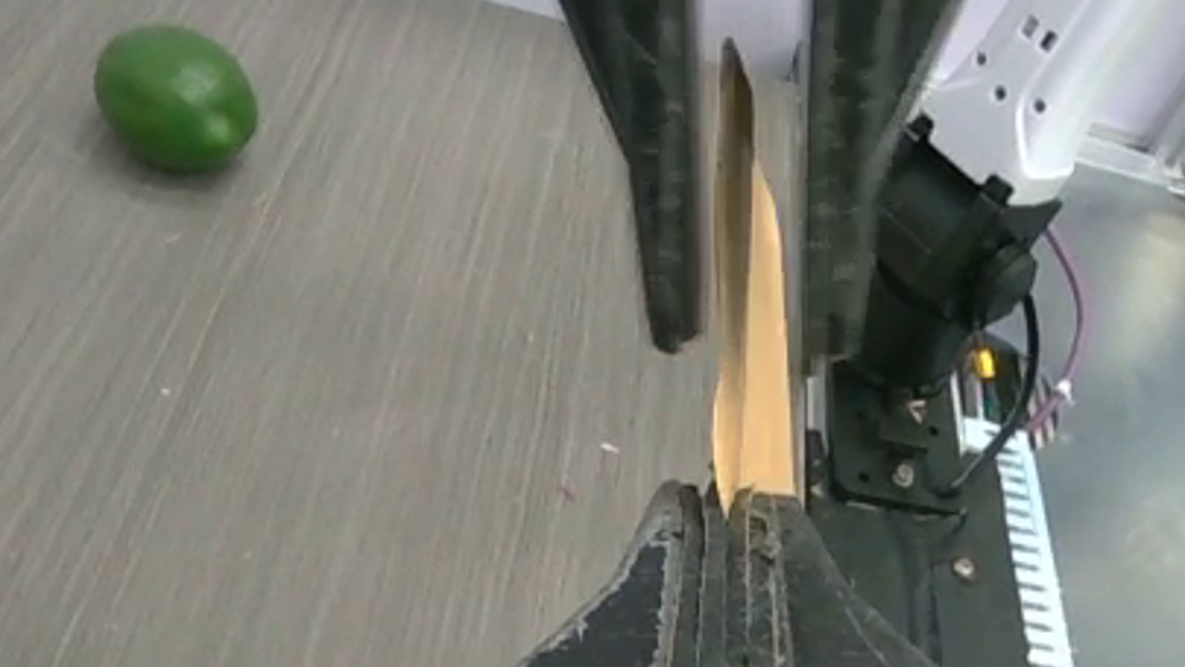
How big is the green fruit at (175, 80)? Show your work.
True span ≈ 7.0 cm
Edges: (175, 27), (175, 171)
Span in pixels = 171 − 27 = 144 px
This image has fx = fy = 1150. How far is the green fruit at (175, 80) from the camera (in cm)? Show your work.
Distance = focal length × true span ÷ span in pixels = 1150 × 7.0 ÷ 144 = 55.9 cm
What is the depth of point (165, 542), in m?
0.445
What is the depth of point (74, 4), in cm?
63.9
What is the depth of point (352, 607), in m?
0.451
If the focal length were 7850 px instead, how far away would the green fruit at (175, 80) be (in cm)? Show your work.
Distance = focal length × true span ÷ span in pixels = 7850 × 7.0 ÷ 144 = 381.6 cm
